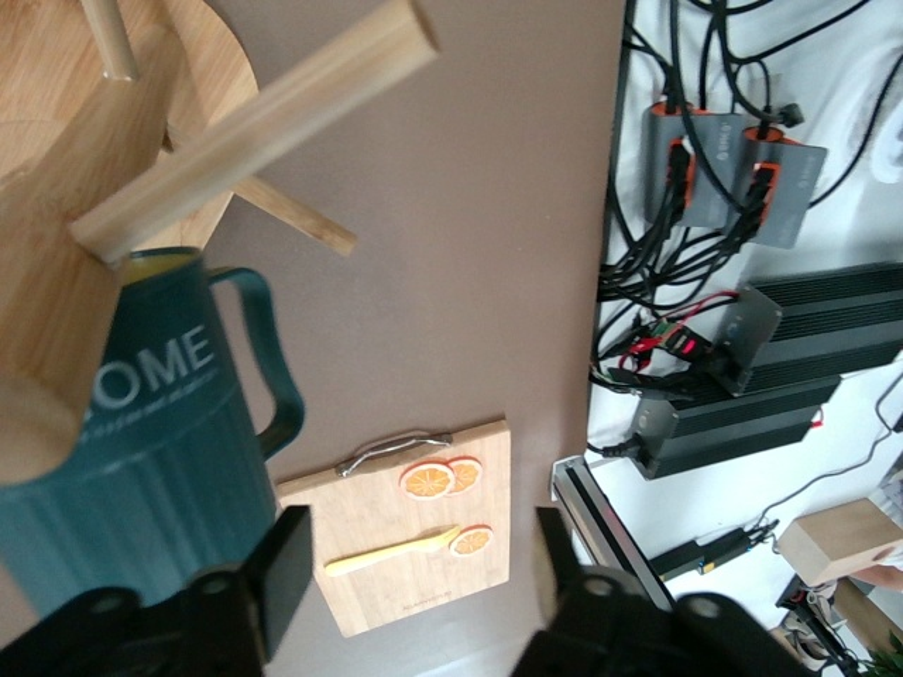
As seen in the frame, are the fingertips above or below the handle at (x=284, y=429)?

below

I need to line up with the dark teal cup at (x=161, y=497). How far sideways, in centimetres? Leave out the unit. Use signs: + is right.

-6.7

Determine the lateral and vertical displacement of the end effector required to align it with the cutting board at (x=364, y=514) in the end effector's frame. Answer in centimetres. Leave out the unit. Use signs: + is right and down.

(-8.6, 15.1)

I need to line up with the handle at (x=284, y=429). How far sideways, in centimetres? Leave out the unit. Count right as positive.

-6.7

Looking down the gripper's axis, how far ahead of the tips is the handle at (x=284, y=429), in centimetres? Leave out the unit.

8.4

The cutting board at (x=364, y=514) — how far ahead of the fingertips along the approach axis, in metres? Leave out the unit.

0.398

